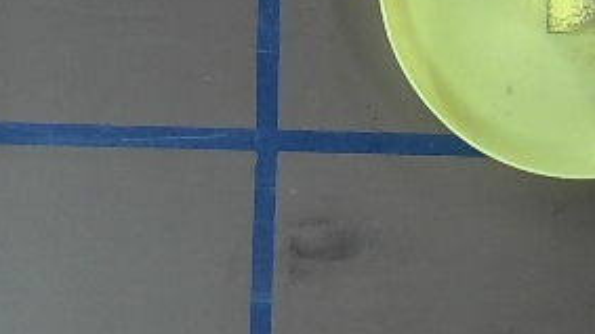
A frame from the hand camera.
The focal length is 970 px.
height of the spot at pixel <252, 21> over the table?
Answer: 0.0 cm.
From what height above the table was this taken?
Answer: 44.7 cm.
